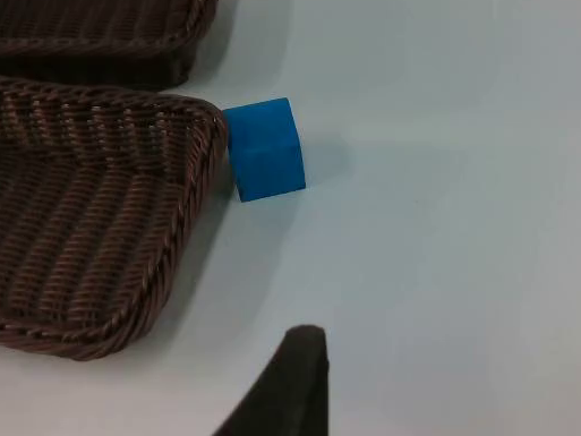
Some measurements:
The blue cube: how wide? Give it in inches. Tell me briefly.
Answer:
About 1.9 inches.
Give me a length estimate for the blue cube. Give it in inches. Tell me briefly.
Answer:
It comes to about 2.7 inches.
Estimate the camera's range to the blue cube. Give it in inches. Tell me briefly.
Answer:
Around 18.5 inches.
